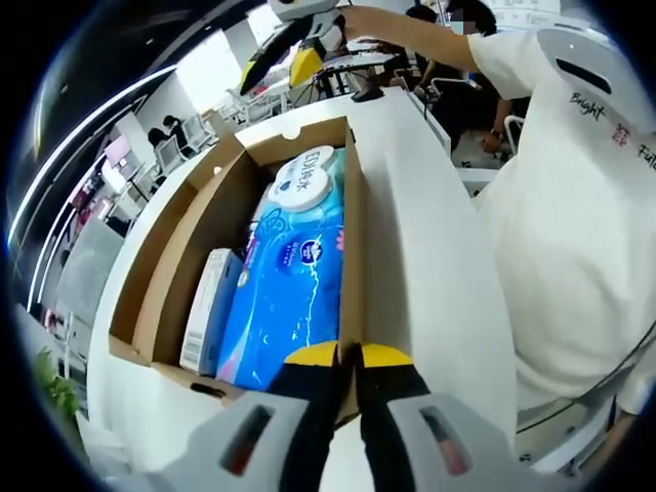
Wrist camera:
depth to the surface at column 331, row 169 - 21.9 cm
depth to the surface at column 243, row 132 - 69.5 cm
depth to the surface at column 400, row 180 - 27.6 cm
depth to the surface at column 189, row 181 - 30.3 cm
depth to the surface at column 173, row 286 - 14.2 cm
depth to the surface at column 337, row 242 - 16.2 cm
